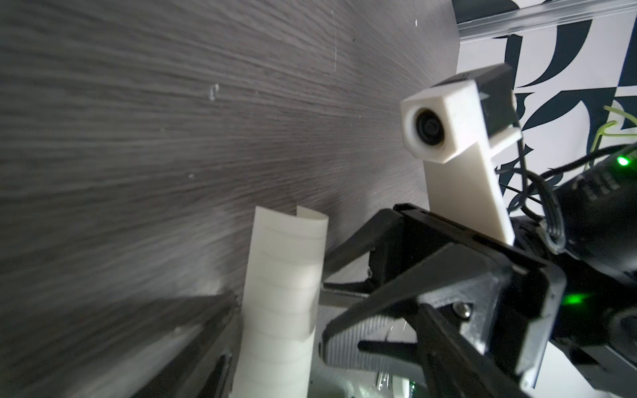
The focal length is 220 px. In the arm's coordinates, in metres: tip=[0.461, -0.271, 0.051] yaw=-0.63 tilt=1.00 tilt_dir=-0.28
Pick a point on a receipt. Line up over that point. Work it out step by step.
Receipt: pixel (281, 303)
Going straight down, the gripper lands at: (324, 317)
Gap right in the image ≈ -0.009 m
Gap up in the image ≈ 0.006 m
Image right, in the arm's axes = (cos(yaw), sin(yaw)) = (cos(-0.63), sin(-0.63)) = (0.808, -0.589)
Image up, in the arm's axes = (-sin(yaw), cos(yaw)) = (0.589, 0.808)
Move = gap right * image right + gap up * image up = -0.009 * (0.808, -0.589) + 0.006 * (0.589, 0.808) = (-0.004, 0.010) m
New position = tip + move = (0.461, -0.271) + (-0.004, 0.010) = (0.457, -0.261) m
Length of the move = sqrt((-0.004)^2 + 0.010^2) = 0.011 m
Lined up already (within 0.02 m)? 0.011 < 0.02, so yes
